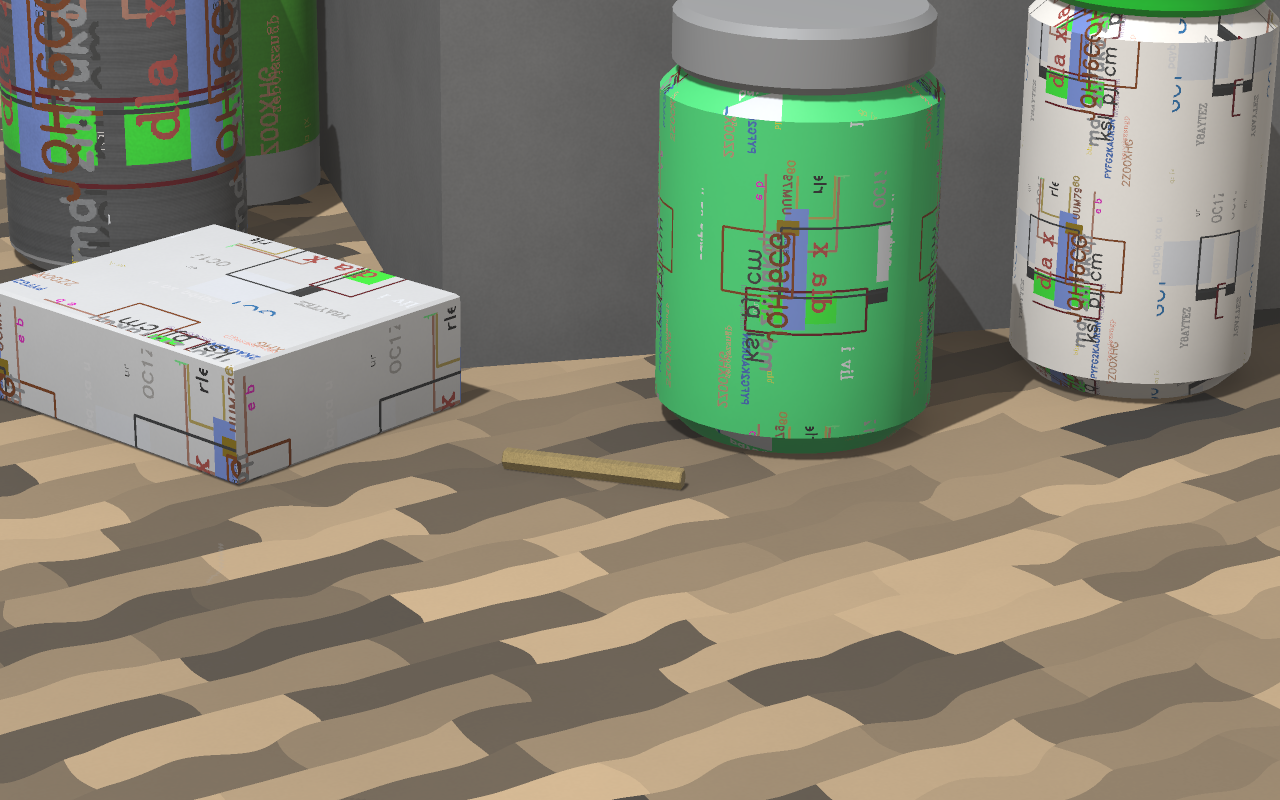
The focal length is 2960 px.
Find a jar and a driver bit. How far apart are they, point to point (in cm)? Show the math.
Jar: pixel (798, 220), depth: about 66.3 cm
Driver bit: pixel (593, 468), depth: about 66.9 cm
Difference across the image: about 7.2 cm
Depth difference = 66.9 - 66.3 = 0.6 cm
Total distance = sqrt(difference across the image^2 + depth difference^2) = sqrt(7.2^2 + 0.6^2) = 7.2 cm
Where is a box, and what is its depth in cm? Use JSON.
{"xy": [228, 350], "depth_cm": 66.5}
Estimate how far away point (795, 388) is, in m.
0.676
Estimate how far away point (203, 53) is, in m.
0.793
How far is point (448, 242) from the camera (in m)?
0.729
